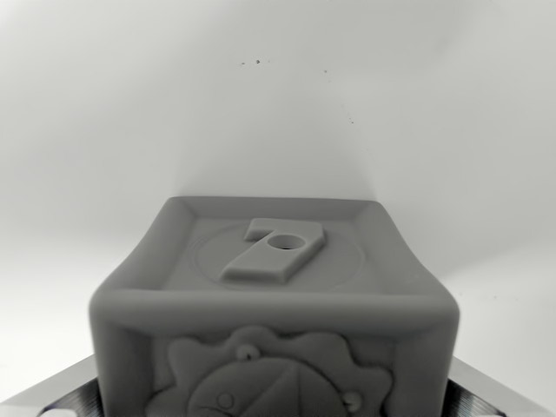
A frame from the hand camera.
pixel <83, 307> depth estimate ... 4.9 in
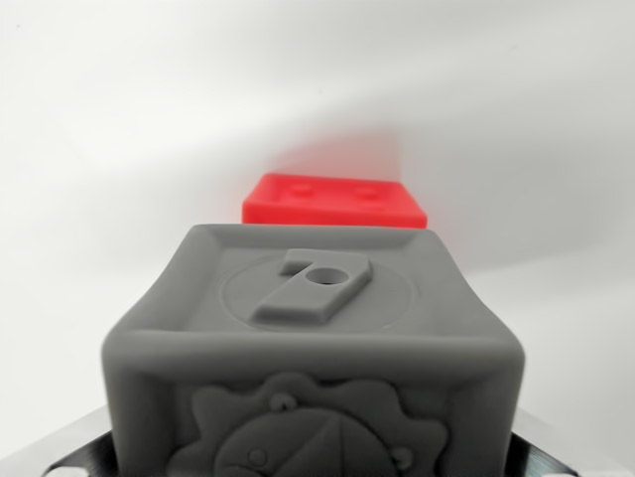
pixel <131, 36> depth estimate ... 7.0 in
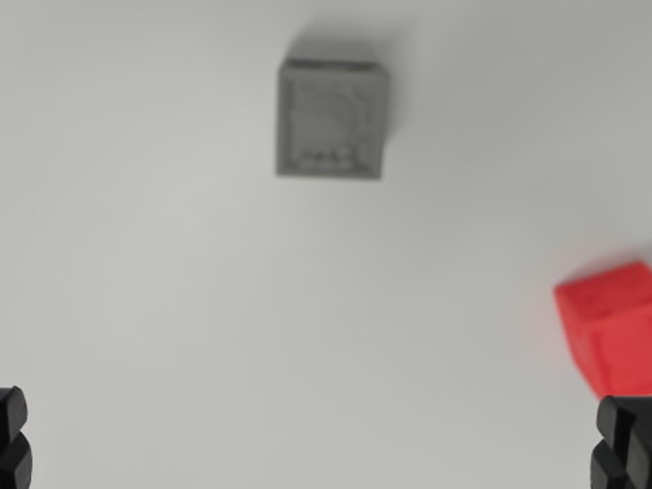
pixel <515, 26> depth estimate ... 15.1 in
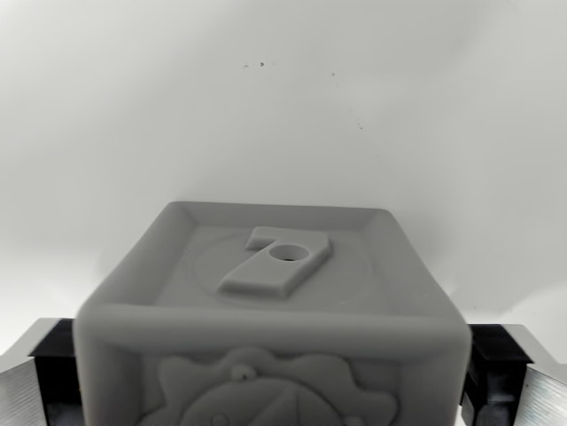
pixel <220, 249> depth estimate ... 3.7 in
